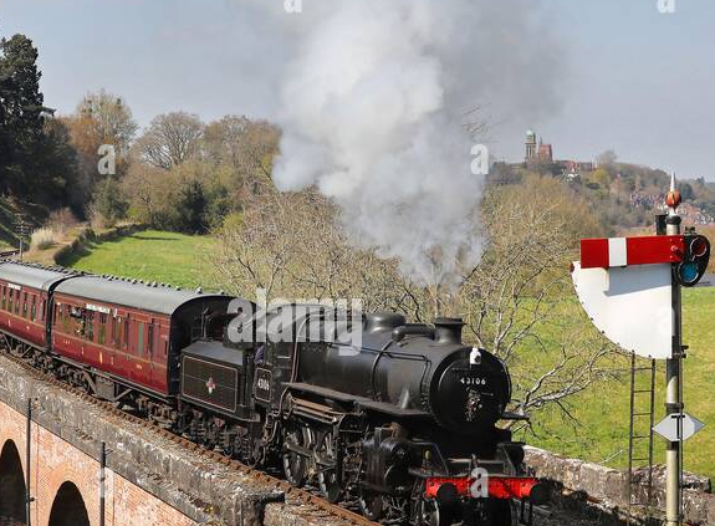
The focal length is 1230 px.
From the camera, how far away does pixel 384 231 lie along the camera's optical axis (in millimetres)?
21814

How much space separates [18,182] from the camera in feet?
238

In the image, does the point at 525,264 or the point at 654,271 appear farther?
the point at 525,264

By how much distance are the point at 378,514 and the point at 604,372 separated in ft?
44.4

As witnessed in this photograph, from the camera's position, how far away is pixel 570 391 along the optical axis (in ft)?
87.7

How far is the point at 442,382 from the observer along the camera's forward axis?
14525mm

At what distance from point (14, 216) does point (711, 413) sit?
52414 millimetres

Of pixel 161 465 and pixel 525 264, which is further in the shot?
pixel 525 264

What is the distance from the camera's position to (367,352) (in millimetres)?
16005

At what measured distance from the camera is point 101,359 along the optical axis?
2551 cm

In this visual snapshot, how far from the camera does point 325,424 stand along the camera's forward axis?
16335mm

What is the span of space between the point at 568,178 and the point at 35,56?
3522 cm

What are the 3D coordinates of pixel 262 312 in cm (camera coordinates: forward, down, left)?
(1887, 77, 146)

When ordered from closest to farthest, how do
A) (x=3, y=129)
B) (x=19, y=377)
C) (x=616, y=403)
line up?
(x=19, y=377) < (x=616, y=403) < (x=3, y=129)

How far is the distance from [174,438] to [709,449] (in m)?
18.1

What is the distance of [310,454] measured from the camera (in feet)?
54.7

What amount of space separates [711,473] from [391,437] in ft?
61.5

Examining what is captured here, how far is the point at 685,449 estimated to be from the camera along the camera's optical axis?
114 feet

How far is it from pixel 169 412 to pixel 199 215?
55.7 metres

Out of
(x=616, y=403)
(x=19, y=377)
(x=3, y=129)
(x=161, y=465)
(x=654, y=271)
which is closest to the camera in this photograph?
(x=654, y=271)

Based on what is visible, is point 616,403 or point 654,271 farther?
point 616,403

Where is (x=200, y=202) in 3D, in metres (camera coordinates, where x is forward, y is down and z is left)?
(77.00, -3.78, 9.83)

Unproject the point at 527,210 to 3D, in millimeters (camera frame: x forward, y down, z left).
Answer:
(28733, -1173, -3907)
